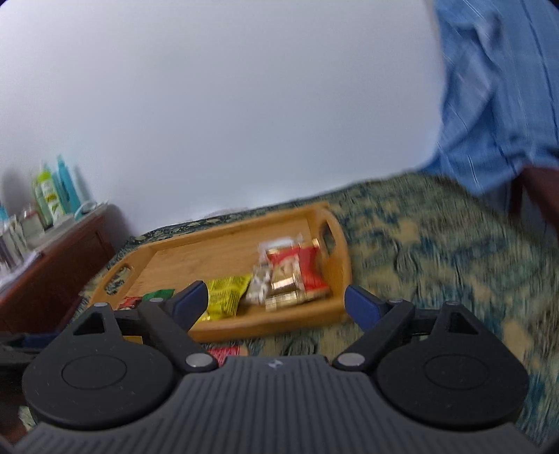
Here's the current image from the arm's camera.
Of pixel (208, 87) and pixel (218, 170), which lies nearer to the camera? Use a full sentence.
Pixel (208, 87) and pixel (218, 170) differ in depth, and the closer of them is pixel (208, 87).
Camera-to-pixel (208, 112) range? Use a full sentence.
The image puts pixel (208, 112) at a depth of 58.7 cm.
Please report the distance between the lens and pixel (299, 74). Use a full sentence.
The depth of pixel (299, 74) is 54.9 cm.
Give an estimate of the distance between pixel (218, 170) and pixel (132, 42). Tell me briefly.
Straight-line distance, pixel (218, 170) to pixel (132, 42): 44.8 cm.
